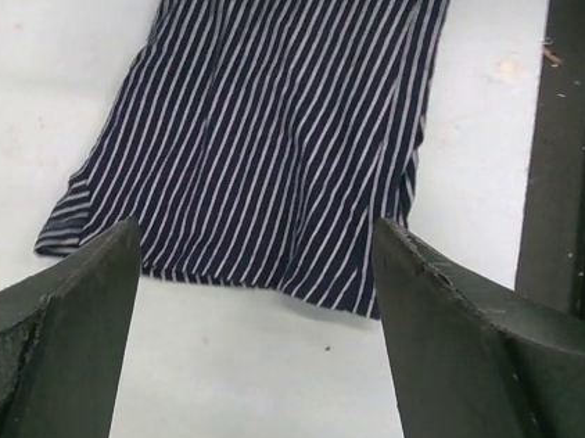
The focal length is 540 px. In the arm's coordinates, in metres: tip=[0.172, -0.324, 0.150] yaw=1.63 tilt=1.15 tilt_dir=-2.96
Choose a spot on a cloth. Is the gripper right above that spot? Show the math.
Cloth: pixel (261, 137)
Spot straight below the gripper: (321, 266)
Error right in the picture ≈ -0.031 m
Error up in the picture ≈ 0.070 m
Picture right, in the arm's axes = (cos(yaw), sin(yaw)) = (cos(1.63), sin(1.63)) = (-0.059, 0.998)
Picture up, in the arm's axes = (-sin(yaw), cos(yaw)) = (-0.998, -0.059)
Move = error right × picture right + error up × picture up = -0.031 × (-0.059, 0.998) + 0.070 × (-0.998, -0.059) = (-0.068, -0.035) m
Goal = tip + move = (0.172, -0.324) + (-0.068, -0.035) = (0.104, -0.359) m
Length of the move = √((-0.068)² + (-0.035)²) = 0.076 m
Lined up (within 0.02 m)? 0.076 ≥ 0.02, so no
